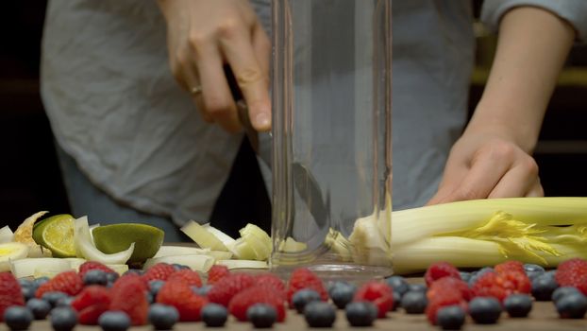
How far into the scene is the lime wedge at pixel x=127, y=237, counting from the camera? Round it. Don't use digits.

One hundred twenty-five centimetres

